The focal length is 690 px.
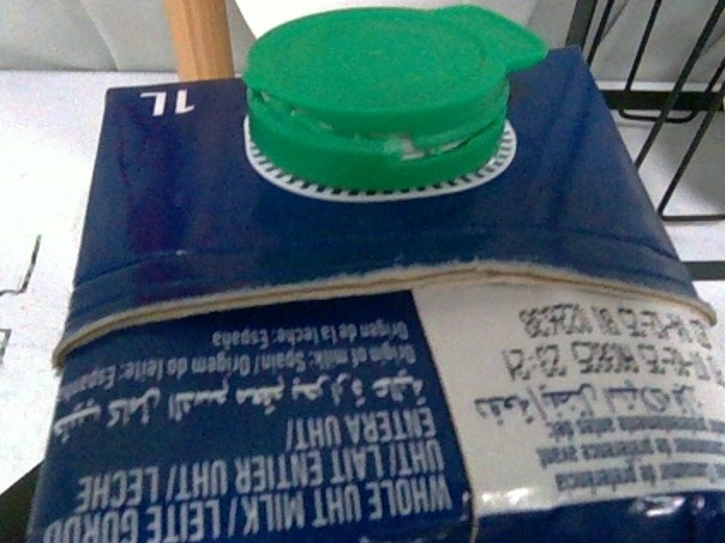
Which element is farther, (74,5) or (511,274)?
(74,5)

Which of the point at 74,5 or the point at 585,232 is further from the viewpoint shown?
the point at 74,5

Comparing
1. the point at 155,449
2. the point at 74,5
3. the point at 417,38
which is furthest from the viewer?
the point at 74,5

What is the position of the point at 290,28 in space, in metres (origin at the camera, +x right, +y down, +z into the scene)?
(-0.008, -0.027, 0.075)

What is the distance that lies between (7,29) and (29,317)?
0.570 ft

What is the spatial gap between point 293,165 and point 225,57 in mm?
199

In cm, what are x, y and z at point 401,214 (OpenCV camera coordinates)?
(0.4, -0.5, 6.5)

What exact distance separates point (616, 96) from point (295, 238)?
360mm

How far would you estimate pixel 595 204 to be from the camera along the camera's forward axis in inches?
2.77

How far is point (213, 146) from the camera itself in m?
0.077

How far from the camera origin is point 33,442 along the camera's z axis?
0.848 ft

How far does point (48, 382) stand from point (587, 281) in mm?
260

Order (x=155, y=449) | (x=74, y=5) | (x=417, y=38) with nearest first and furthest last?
(x=155, y=449) < (x=417, y=38) < (x=74, y=5)

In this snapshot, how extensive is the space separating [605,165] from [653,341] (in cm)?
2.4

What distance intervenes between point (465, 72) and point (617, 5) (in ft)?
0.999

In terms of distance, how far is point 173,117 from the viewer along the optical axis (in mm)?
83

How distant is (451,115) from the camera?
0.065 metres

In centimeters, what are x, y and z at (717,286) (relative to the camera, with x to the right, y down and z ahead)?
(16.5, 0.7, 31.5)

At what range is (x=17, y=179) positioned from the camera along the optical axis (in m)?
0.346

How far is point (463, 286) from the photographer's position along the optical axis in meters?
0.061

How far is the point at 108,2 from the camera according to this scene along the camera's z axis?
1.131 ft

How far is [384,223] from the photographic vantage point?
6.5 centimetres
